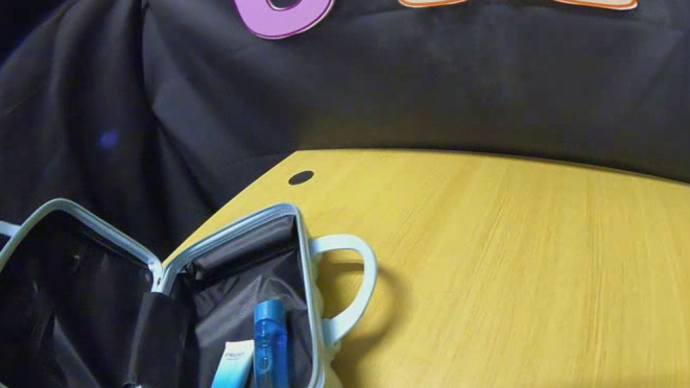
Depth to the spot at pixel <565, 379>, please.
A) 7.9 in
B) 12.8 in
A
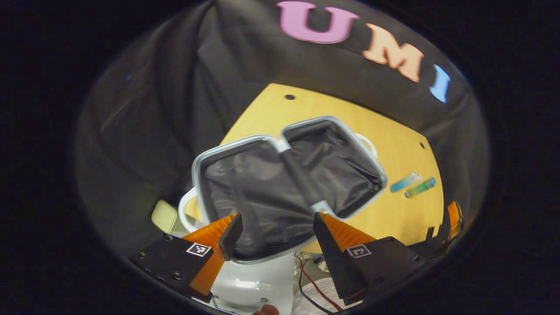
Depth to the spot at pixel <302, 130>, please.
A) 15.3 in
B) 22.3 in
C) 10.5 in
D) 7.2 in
A
